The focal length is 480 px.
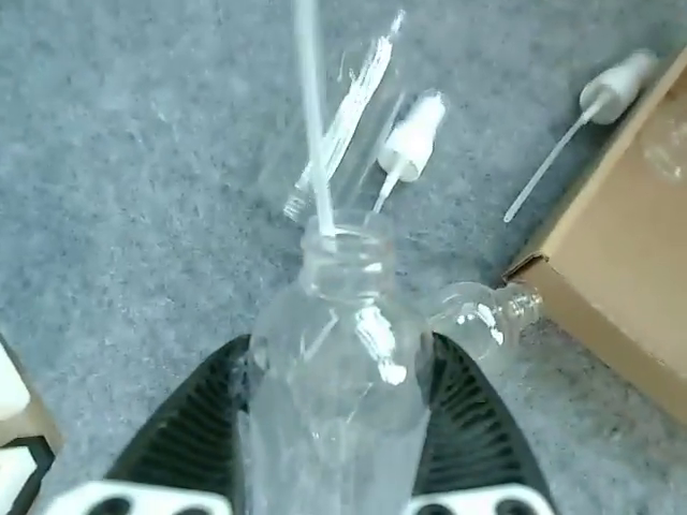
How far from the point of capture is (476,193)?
244 millimetres

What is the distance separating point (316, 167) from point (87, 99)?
12.0 cm

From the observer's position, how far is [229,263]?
0.741 feet

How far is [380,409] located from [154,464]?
48 mm

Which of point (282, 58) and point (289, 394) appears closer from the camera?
point (289, 394)

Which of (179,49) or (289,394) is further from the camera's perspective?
(179,49)

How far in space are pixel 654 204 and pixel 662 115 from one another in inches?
2.07

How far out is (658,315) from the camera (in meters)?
0.230

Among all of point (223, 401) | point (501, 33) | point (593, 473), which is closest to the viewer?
point (223, 401)

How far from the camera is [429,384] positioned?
11.1cm

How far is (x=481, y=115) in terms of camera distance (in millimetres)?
257

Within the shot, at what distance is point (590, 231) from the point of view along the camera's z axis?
0.786 feet

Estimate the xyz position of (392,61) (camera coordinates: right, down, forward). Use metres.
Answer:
(0.020, -0.106, 0.262)

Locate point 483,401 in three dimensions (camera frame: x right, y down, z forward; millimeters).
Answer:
(25, 29, 96)

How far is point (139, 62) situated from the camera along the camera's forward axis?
25.2 cm

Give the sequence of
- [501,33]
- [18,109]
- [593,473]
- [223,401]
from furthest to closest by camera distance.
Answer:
1. [501,33]
2. [18,109]
3. [593,473]
4. [223,401]

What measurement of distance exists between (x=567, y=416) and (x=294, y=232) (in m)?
0.150

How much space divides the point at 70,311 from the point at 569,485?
231mm

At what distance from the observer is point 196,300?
0.220 meters

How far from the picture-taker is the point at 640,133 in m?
0.256

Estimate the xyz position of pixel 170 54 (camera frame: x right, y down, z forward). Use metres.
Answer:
(-0.097, -0.107, 0.254)

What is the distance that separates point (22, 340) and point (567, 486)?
0.799 ft
